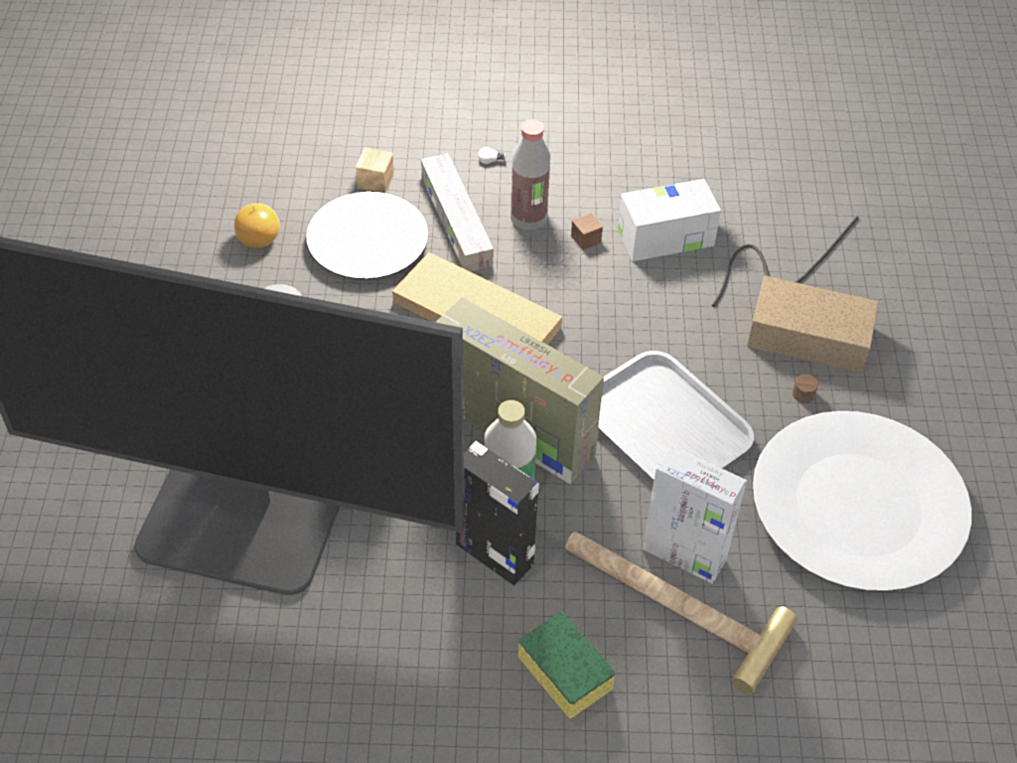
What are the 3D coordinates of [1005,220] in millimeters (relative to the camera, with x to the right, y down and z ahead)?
(730, -237, 2096)

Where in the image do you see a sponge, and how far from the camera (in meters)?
(566, 665), 1.578 meters

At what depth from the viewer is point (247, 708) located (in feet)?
5.183

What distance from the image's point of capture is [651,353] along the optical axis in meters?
1.899

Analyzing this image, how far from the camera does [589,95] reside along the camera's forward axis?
225.5cm

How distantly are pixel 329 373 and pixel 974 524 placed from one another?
83.3 centimetres

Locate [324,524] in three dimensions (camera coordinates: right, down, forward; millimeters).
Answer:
(-223, 172, 1724)

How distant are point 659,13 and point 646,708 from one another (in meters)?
1.273

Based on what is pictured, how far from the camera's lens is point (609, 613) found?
1.665 meters

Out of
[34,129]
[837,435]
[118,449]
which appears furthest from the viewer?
[34,129]

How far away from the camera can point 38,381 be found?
159.8cm

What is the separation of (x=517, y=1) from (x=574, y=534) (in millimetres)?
1086

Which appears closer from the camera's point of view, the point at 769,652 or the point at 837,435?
the point at 769,652

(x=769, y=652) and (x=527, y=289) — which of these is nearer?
(x=769, y=652)

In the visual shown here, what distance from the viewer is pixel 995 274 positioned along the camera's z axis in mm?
2025

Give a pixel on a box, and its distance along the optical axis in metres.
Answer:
(668, 220), 1.980 metres

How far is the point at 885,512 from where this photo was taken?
1.758 meters

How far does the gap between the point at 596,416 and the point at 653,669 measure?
31.1cm

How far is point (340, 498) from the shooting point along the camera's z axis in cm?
163.3
